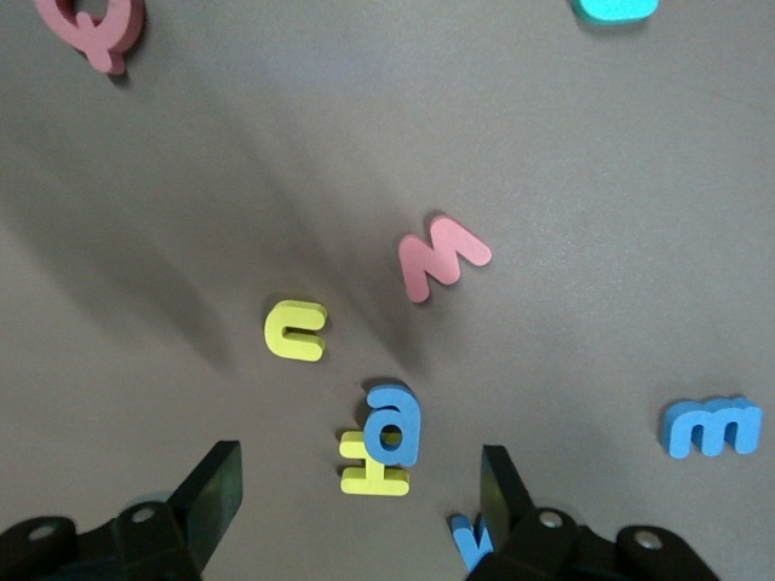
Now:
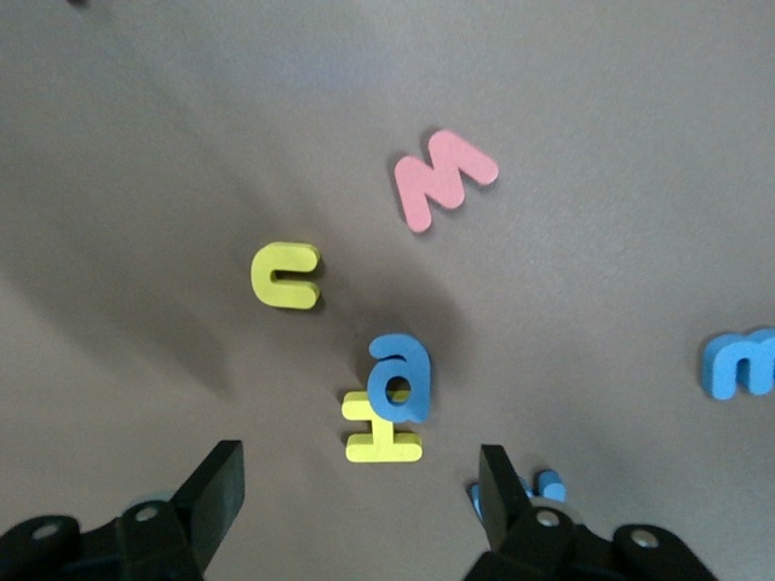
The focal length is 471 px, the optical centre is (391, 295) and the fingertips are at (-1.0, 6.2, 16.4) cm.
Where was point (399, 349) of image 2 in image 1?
[393, 400]
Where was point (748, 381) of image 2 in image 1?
[702, 444]
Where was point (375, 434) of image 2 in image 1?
[368, 471]
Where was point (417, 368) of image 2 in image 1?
[409, 419]
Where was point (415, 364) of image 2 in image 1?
[408, 415]
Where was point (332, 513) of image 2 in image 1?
[325, 534]
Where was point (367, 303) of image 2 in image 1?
[367, 356]
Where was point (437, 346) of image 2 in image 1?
[428, 399]
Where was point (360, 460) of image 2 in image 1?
[353, 492]
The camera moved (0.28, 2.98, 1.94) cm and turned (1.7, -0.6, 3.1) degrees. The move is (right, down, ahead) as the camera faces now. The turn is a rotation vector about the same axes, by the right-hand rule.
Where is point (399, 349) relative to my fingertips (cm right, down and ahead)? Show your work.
Same point in image 1: (393, 400)
Lens distortion: small
Without the rotation = (393, 400) rotated by (-1.7, 0.6, -3.1) degrees = (404, 414)
Shift in y = 414 - 349 = 65 px
Pixels from centre = 414 - 295 = 119 px
Depth = (focal length × move down - pixels from centre × move ahead) / shift = (471 × 2.98 - 119 × 1.94) / 65 = (1403.58 - 230.86) / 65 = 1172.72 / 65 = 18.0 cm
Right of the camera = (x - centre x) × depth / focal length = (399 - 391) × 18.0 / 471 = 0.3 cm
Down from the camera = (y - centre y) × depth / focal length = (349 - 295) × 18.0 / 471 = 2.1 cm
Offset = (right, down, depth) - fingertips = (0.3, 2.1, 18.0) - (-1.0, 6.2, 16.4) = (1.3, -4.1, 1.6) cm
Between the fingers? no
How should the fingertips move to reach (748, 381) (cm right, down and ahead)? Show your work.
Same point in image 1: (702, 444)
Lens distortion: small
Without the rotation = (702, 444) rotated by (-1.7, 0.6, -3.1) degrees = (720, 443)
Shift in y = 443 - 381 = 62 px
Pixels from centre = 443 - 295 = 148 px
Depth = (focal length × move down - pixels from centre × move ahead) / shift = (471 × 2.98 - 148 × 1.94) / 62 = (1403.58 - 287.12) / 62 = 1116.46 / 62 = 18.0 cm
Right of the camera ≈ 13.9 cm
Down from the camera ≈ 3.3 cm
Offset = (right, down, depth) - fingertips = (13.9, 3.3, 18.0) - (-1.0, 6.2, 16.4) = (14.9, -2.9, 1.6) cm
Between the fingers? no
